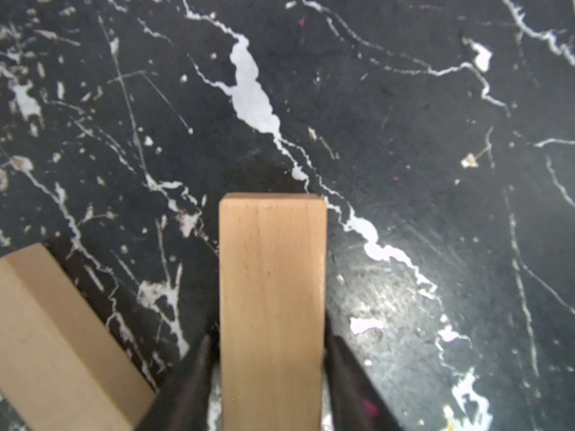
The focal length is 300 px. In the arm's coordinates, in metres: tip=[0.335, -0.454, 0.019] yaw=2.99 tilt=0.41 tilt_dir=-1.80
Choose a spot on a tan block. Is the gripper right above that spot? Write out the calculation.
Tan block: at (272, 276)
Where the gripper would land: (274, 354)
Offset right in the image ≈ -0.001 m
Offset up in the image ≈ 0.029 m
Image right, in the arm's axes = (cos(yaw), sin(yaw)) = (cos(2.99), sin(2.99)) = (-0.989, 0.151)
Image up, in the arm's axes = (-sin(yaw), cos(yaw)) = (-0.151, -0.989)
Move = offset right * image right + offset up * image up = -0.001 * (-0.989, 0.151) + 0.029 * (-0.151, -0.989) = (-0.003, -0.029) m
Target = tip + move = (0.335, -0.454) + (-0.003, -0.029) = (0.332, -0.483) m
Distance to move = sqrt((-0.003)^2 + (-0.029)^2) = 0.029 m
Lined up (within 0.02 m)? 0.029 >= 0.02, so no
